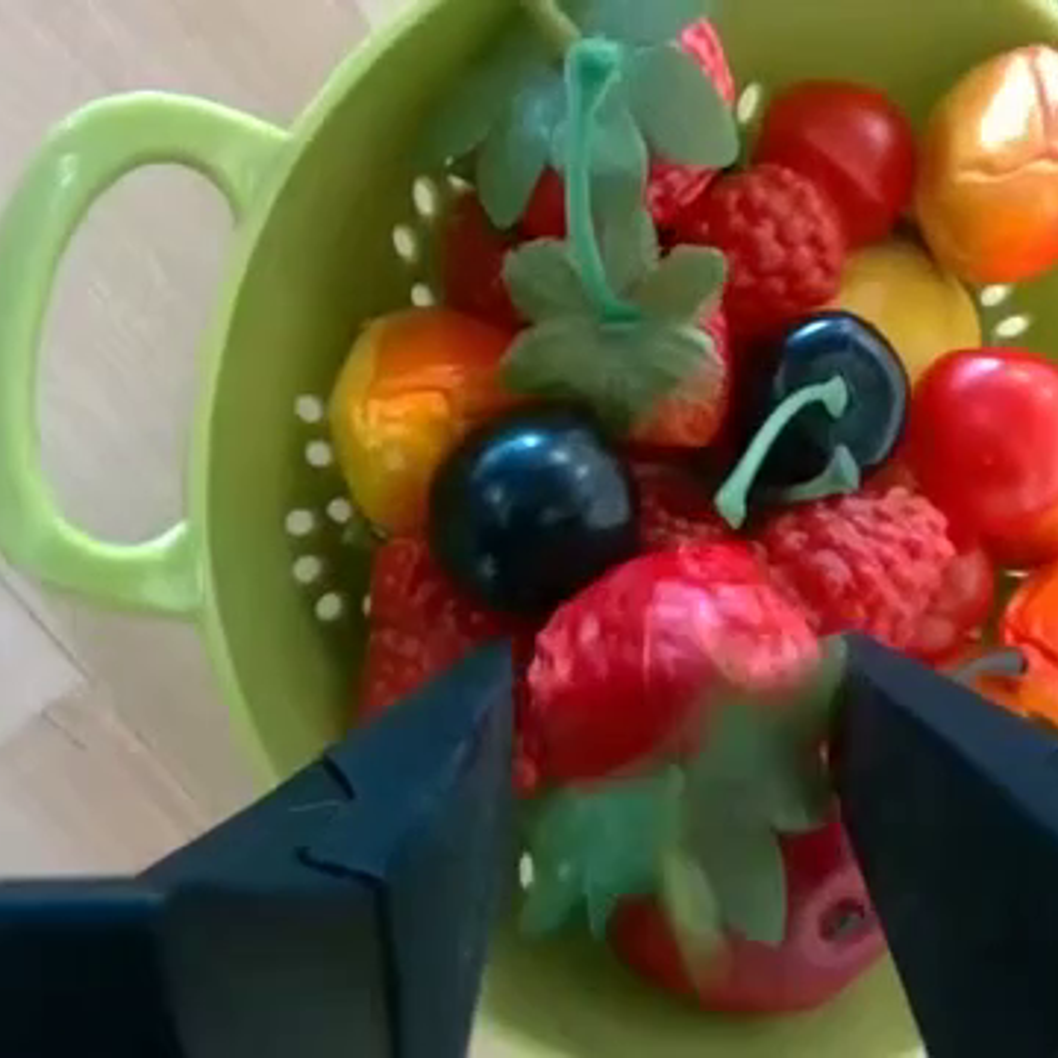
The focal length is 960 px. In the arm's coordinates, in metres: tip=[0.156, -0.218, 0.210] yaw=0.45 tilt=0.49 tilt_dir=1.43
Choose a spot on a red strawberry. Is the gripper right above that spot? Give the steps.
Red strawberry: at (665, 662)
Spot straight below the gripper: (693, 684)
Error right in the picture ≈ -0.007 m
Error up in the picture ≈ 0.003 m
Picture right, in the arm's axes = (cos(yaw), sin(yaw)) = (cos(0.45), sin(0.45)) = (0.900, 0.435)
Picture up, in the arm's axes = (-sin(yaw), cos(yaw)) = (-0.435, 0.900)
Move = error right × picture right + error up × picture up = -0.007 × (0.900, 0.435) + 0.003 × (-0.435, 0.900) = (-0.008, 0.000) m
New position = tip + move = (0.156, -0.218) + (-0.008, 0.000) = (0.148, -0.218) m
Distance to move = √((-0.008)² + 0.000²) = 0.008 m
Lined up (within 0.02 m)? 0.008 < 0.02, so yes
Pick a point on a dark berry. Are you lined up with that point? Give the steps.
Dark berry: at (530, 509)
Spot straight below the gripper: (693, 684)
Error right in the picture ≈ -0.018 m
Error up in the picture ≈ 0.020 m
Picture right, in the arm's axes = (cos(yaw), sin(yaw)) = (cos(0.45), sin(0.45)) = (0.900, 0.435)
Picture up, in the arm's axes = (-sin(yaw), cos(yaw)) = (-0.435, 0.900)
Move = error right × picture right + error up × picture up = -0.018 × (0.900, 0.435) + 0.020 × (-0.435, 0.900) = (-0.025, 0.010) m
New position = tip + move = (0.156, -0.218) + (-0.025, 0.010) = (0.131, -0.208) m
Distance to move = √((-0.025)² + 0.010²) = 0.027 m
Lined up (within 0.02 m)? 0.027 ≥ 0.02, so no
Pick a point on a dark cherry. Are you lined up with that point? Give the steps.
Dark cherry: at (836, 380)
Spot straight below the gripper: (693, 684)
Error right in the picture ≈ 0.019 m
Error up in the picture ≈ 0.036 m
Picture right, in the arm's axes = (cos(yaw), sin(yaw)) = (cos(0.45), sin(0.45)) = (0.900, 0.435)
Picture up, in the arm's axes = (-sin(yaw), cos(yaw)) = (-0.435, 0.900)
Move = error right × picture right + error up × picture up = 0.019 × (0.900, 0.435) + 0.036 × (-0.435, 0.900) = (0.001, 0.041) m
New position = tip + move = (0.156, -0.218) + (0.001, 0.041) = (0.157, -0.177) m
Distance to move = √(0.001² + 0.041²) = 0.041 m
Lined up (within 0.02 m)? 0.041 ≥ 0.02, so no
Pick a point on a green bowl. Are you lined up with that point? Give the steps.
Green bowl: at (254, 380)
Spot straight below the gripper: (693, 684)
Error right in the picture ≈ -0.049 m
Error up in the picture ≈ 0.035 m
Picture right, in the arm's axes = (cos(yaw), sin(yaw)) = (cos(0.45), sin(0.45)) = (0.900, 0.435)
Picture up, in the arm's axes = (-sin(yaw), cos(yaw)) = (-0.435, 0.900)
Move = error right × picture right + error up × picture up = -0.049 × (0.900, 0.435) + 0.035 × (-0.435, 0.900) = (-0.059, 0.010) m
New position = tip + move = (0.156, -0.218) + (-0.059, 0.010) = (0.097, -0.208) m
Distance to move = √((-0.059)² + 0.010²) = 0.060 m
Lined up (within 0.02 m)? 0.060 ≥ 0.02, so no
